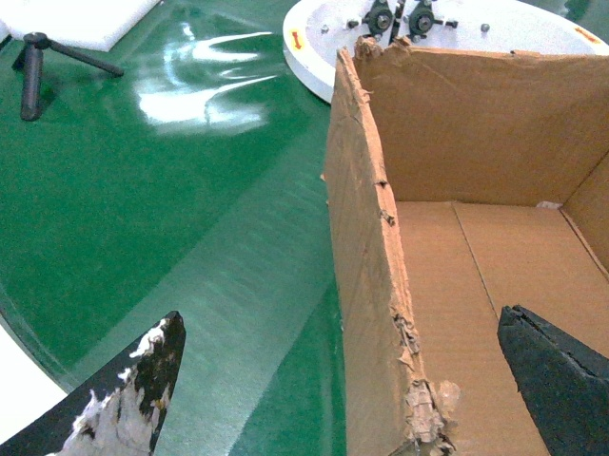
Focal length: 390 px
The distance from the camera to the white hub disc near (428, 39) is 95.6 centimetres.
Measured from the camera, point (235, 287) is 39.3 centimetres away.
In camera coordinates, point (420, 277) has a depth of 40.8 centimetres.
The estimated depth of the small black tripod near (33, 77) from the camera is 54.8 centimetres.
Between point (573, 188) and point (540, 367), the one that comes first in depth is point (540, 367).
